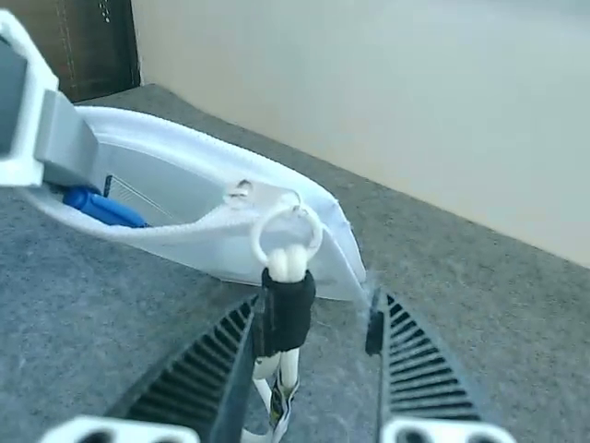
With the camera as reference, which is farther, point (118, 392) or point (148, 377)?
point (118, 392)

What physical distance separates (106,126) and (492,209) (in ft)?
1.30

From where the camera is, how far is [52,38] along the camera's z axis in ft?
1.92

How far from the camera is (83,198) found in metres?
0.16

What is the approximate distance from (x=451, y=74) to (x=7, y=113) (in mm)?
381

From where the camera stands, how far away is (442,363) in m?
0.09

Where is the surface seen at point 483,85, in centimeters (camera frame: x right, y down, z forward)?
(16.8, -12.9, 39.4)

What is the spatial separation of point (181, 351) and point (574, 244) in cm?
43.3

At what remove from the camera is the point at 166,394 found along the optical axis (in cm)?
8.4

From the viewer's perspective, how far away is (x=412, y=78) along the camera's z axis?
42.9 cm

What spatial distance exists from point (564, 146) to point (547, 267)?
11.5 centimetres

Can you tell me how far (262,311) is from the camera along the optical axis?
11.5 cm

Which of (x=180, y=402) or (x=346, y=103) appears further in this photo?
(x=346, y=103)

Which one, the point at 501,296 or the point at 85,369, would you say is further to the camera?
the point at 501,296

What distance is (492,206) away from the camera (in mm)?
442

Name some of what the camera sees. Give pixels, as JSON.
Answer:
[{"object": "thin ring", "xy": [288, 232]}, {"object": "black sleeve", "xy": [288, 309]}]

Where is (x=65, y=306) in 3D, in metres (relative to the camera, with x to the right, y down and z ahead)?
(-0.175, 0.062, 0.305)

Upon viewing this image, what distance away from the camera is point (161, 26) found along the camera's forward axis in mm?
602
